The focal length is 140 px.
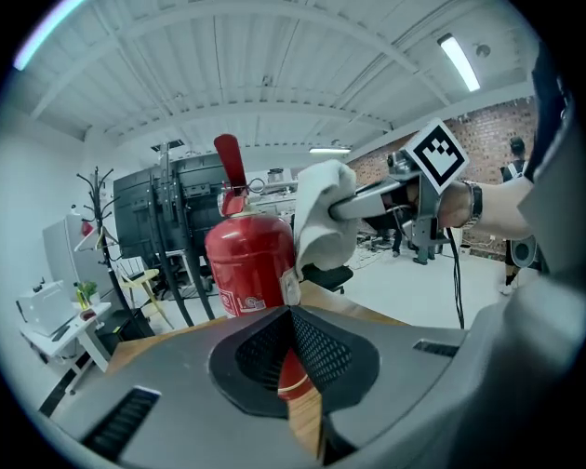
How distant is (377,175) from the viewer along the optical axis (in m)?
3.37

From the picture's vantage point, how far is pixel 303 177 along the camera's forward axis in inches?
7.60

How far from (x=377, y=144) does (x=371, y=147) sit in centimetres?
19.8

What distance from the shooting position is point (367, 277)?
2.00 meters

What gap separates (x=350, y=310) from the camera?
485 mm

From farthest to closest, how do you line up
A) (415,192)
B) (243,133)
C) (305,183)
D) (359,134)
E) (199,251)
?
(359,134) → (243,133) → (199,251) → (305,183) → (415,192)

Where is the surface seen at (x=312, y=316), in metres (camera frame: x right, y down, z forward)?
(0.013, 0.057, 0.088)

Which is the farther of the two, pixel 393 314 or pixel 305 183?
pixel 393 314

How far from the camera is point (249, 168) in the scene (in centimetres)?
351.6

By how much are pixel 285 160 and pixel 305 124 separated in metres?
1.30

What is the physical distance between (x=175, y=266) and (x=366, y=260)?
13.282 feet

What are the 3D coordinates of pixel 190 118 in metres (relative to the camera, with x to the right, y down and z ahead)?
(-1.557, -1.770, 1.445)

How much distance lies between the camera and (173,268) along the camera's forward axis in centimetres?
244.3

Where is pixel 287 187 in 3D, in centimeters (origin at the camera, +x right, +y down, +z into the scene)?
(-13.7, -128.4, 370.0)

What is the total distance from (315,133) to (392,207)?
3.83 m

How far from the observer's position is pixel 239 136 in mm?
2609

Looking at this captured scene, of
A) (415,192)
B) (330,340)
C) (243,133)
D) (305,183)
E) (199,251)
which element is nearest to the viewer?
(330,340)

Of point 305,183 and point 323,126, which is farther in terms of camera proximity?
point 323,126

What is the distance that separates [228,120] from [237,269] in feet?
9.86

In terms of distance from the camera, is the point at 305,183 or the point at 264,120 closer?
the point at 305,183

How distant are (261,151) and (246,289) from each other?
13.403ft

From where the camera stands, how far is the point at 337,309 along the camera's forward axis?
1.657 feet

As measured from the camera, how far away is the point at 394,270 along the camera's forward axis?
202.0 centimetres
